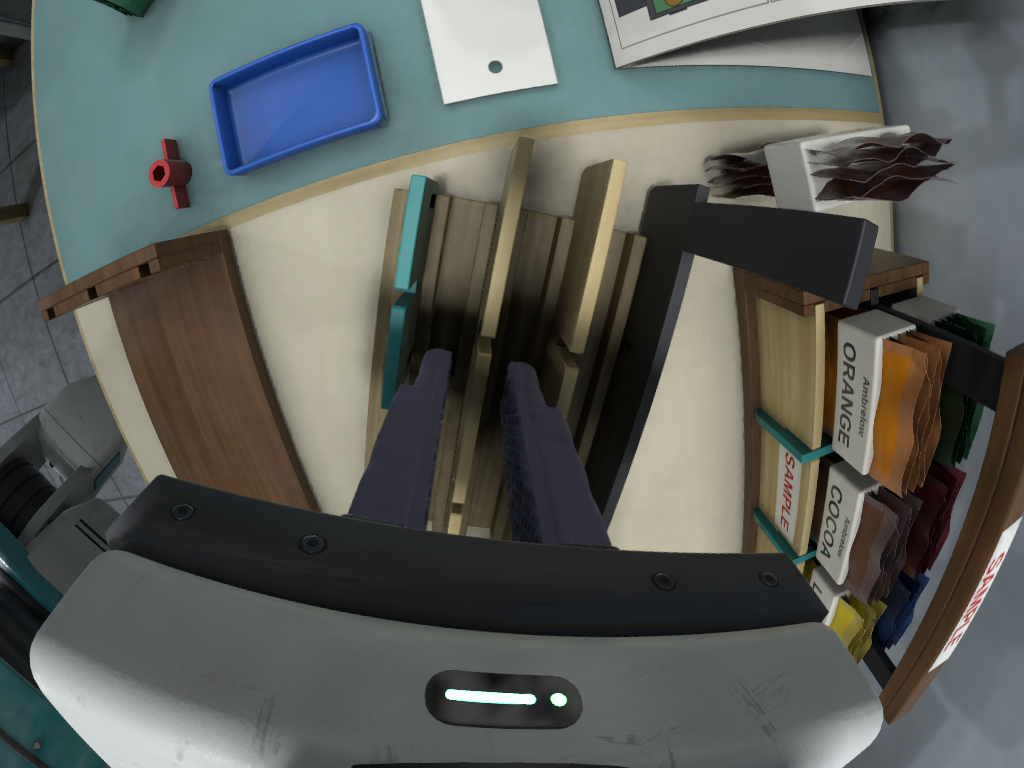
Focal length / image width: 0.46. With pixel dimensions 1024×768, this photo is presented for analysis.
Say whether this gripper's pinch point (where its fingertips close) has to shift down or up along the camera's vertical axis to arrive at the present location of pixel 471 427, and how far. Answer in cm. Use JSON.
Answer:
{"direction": "down", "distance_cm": 2.0}

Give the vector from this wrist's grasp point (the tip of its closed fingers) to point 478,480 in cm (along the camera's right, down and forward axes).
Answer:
(-0.5, 6.1, 8.1)

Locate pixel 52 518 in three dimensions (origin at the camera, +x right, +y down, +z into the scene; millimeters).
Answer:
(-556, 163, 363)

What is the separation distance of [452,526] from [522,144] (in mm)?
178

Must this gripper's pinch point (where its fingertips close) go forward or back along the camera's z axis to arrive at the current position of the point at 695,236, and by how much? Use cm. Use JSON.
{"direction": "back", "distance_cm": 3.4}

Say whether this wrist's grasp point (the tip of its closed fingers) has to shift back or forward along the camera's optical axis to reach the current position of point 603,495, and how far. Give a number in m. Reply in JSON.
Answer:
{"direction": "forward", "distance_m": 0.028}

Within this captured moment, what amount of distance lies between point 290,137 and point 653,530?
1.135 feet

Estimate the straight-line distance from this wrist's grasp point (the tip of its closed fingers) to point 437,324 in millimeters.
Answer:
58

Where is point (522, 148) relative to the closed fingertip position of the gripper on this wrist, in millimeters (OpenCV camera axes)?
(20, -89, -42)

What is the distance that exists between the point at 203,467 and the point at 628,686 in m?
0.311

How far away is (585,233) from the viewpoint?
20.0 cm

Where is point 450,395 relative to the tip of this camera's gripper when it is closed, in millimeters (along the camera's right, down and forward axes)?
(-19, 8, 59)

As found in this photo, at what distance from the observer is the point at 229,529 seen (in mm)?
64

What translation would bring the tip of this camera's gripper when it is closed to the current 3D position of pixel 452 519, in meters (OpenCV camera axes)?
(-0.014, 0.068, 0.019)

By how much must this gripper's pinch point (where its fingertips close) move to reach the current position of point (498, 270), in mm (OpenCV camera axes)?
(10, -44, -24)

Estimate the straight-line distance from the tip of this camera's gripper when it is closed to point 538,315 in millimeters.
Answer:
58

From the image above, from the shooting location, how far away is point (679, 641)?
0.200ft

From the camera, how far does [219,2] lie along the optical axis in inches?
6.86

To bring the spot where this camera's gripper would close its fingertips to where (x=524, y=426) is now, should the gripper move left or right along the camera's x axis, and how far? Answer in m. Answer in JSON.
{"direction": "right", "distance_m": 0.019}

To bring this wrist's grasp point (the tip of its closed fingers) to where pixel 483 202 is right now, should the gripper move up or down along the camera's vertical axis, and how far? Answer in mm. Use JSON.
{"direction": "up", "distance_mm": 91}
